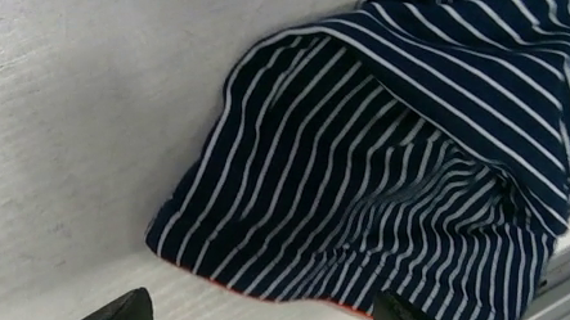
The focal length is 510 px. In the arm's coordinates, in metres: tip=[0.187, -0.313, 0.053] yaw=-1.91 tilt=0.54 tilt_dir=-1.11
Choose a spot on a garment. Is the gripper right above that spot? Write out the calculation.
Garment: at (407, 144)
Where the gripper would land: (245, 262)
Offset right in the image ~ 0.057 m
Offset up in the image ~ 0.033 m
Image right, in the arm's axes = (cos(yaw), sin(yaw)) = (cos(-1.91), sin(-1.91)) = (-0.333, -0.943)
Image up, in the arm's axes = (-sin(yaw), cos(yaw)) = (0.943, -0.333)
Move = offset right * image right + offset up * image up = 0.057 * (-0.333, -0.943) + 0.033 * (0.943, -0.333) = (0.012, -0.065) m
Goal = tip + move = (0.187, -0.313) + (0.012, -0.065) = (0.199, -0.378) m
Distance to move = sqrt(0.012**2 + (-0.065)**2) = 0.066 m
Lined up (within 0.02 m)? 0.066 >= 0.02, so no
